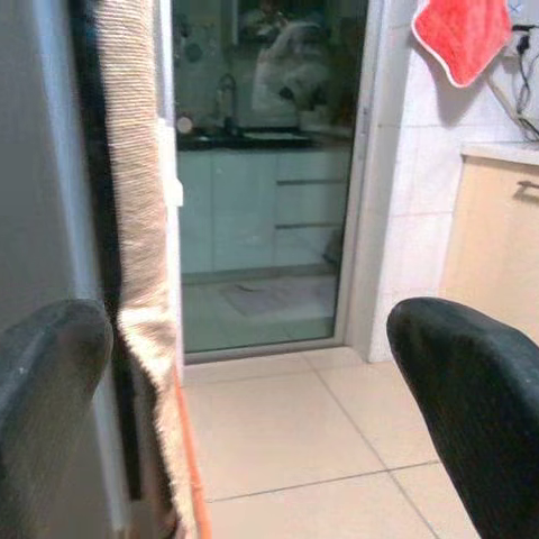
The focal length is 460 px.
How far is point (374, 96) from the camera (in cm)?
130.2
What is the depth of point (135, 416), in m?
0.25
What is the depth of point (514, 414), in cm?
6.2
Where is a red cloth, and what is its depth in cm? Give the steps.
Pixel: (459, 35)
Endpoints: (419, 44), (509, 44)
Span in the image = 509 - 419 = 90 px
Real span ≈ 23.0 cm
Distance from the camera = focal length · real span / span in the image = 460 · 23.0 / 90 = 117.6 cm
